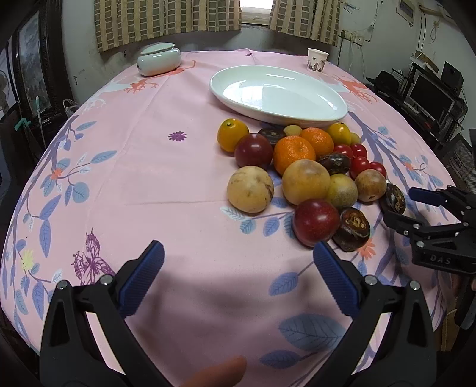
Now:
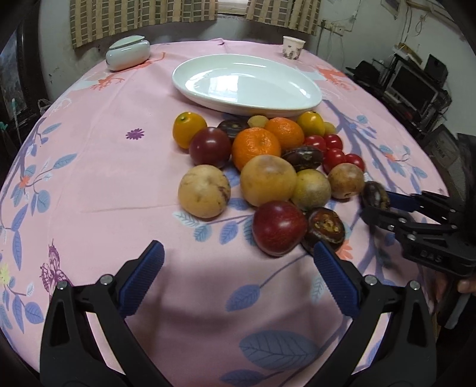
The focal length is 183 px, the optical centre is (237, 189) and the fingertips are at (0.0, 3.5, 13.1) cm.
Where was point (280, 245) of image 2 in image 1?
[318, 235]
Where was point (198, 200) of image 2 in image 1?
[248, 195]
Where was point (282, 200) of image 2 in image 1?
[318, 198]
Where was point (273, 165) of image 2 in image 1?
[312, 168]
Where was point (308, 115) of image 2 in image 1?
[336, 126]
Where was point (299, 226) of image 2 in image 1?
[334, 219]
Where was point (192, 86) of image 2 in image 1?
[230, 94]
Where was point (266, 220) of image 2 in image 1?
[306, 214]
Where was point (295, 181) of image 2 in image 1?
[329, 183]
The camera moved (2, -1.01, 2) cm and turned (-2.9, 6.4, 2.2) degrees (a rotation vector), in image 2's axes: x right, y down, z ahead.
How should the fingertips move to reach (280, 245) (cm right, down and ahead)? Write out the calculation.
In image 1: (318, 235)
Lens distortion: small
Corrected for the turn = (318, 235) rotated by (2.9, -6.4, -2.2) degrees = (295, 221)
Shift in y = 221 - 245 = -24 px
Pixels from centre = 221 - 189 = 32 px
Depth = (focal length × move down - pixels from centre × move ahead) / shift = (183 × (-1.01) - 32 × 2) / (-24) = (-184.83 - 64) / (-24) = -248.83 / (-24) = 10.4 cm
Right of the camera ≈ 2.5 cm
Down from the camera ≈ 3.4 cm
Offset = (right, down, depth) - fingertips = (2.5, 3.4, 10.4) - (0.0, 3.5, 13.1) = (2.5, -0.1, -2.7) cm
Between the fingers? maybe
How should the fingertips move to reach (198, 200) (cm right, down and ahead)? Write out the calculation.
In image 1: (248, 195)
Lens distortion: small
Corrected for the turn = (248, 195) rotated by (2.9, -6.4, -2.2) degrees = (228, 186)
Shift in x = 228 - 198 = 30 px
Pixels from centre = 228 - 237 = -9 px
Depth = (focal length × move right - pixels from centre × move ahead) / shift = (183 × 2 - (-9) × 2) / 30 = (366 - (-18)) / 30 = 384 / 30 = 12.8 cm
Right of the camera = (x - centre x) × depth / focal length = (198 - 237) × 12.8 / 183 = -2.7 cm
Down from the camera = (y - centre y) × depth / focal length = (200 - 189) × 12.8 / 183 = 0.8 cm
Offset = (right, down, depth) - fingertips = (-2.7, 0.8, 12.8) - (0.0, 3.5, 13.1) = (-2.7, -2.7, -0.3) cm
Between the fingers? no
